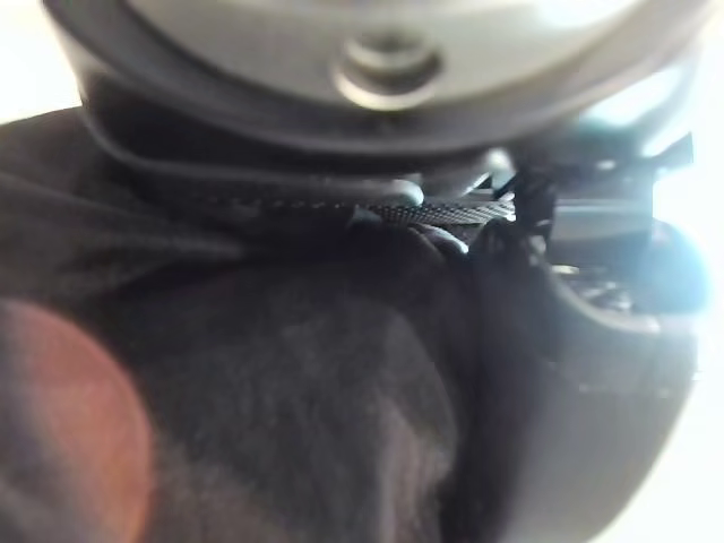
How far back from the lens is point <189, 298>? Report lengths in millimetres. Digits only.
58
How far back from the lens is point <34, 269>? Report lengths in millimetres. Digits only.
46
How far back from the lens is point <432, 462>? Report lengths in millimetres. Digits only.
49
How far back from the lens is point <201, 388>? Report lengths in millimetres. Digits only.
47
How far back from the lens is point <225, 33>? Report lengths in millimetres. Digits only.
33
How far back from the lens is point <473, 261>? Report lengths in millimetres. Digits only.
73
